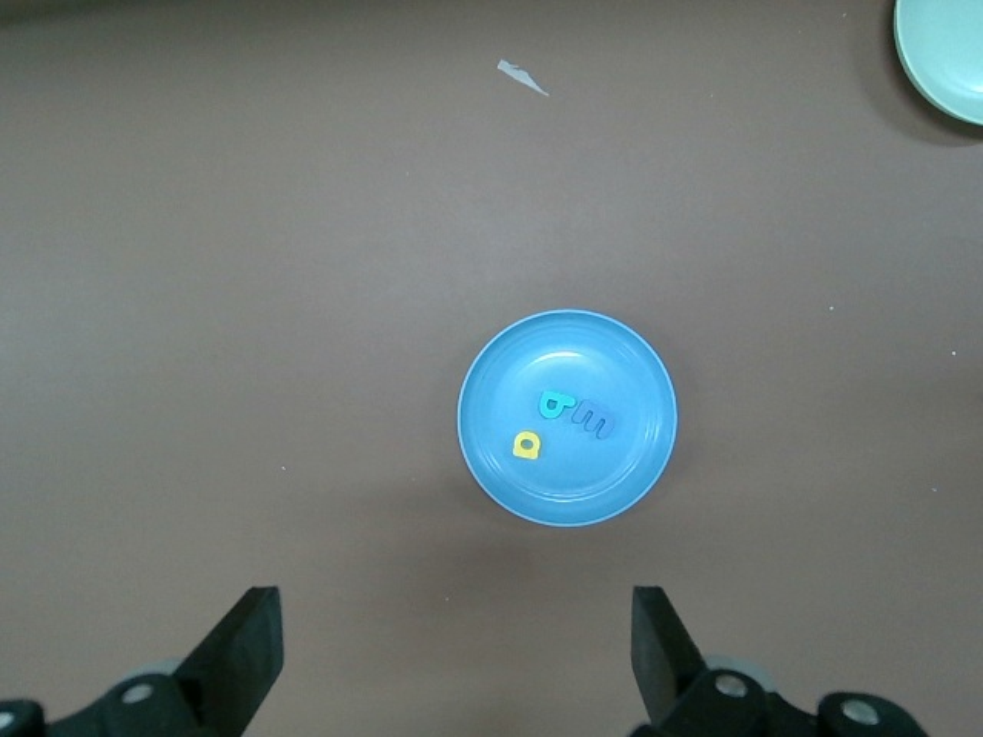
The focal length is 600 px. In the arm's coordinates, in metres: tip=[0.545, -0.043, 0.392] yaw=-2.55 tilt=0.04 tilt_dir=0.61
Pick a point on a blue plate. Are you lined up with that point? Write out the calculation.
Blue plate: pixel (569, 398)
Where the gripper would land: (503, 404)
Gap right in the image ≈ 0.061 m
Gap up in the image ≈ 0.005 m
Image right, in the arm's axes = (cos(yaw), sin(yaw)) = (cos(-2.55), sin(-2.55)) = (-0.830, -0.558)
Image up, in the arm's axes = (-sin(yaw), cos(yaw)) = (0.558, -0.830)
Move = gap right · image right + gap up · image up = 0.061 · (-0.830, -0.558) + 0.005 · (0.558, -0.830) = (-0.048, -0.038) m
Goal = tip + move = (0.545, -0.043) + (-0.048, -0.038) = (0.497, -0.081) m
Length of the move = √((-0.048)² + (-0.038)²) = 0.061 m
Lined up (within 0.02 m)? 0.061 ≥ 0.02, so no
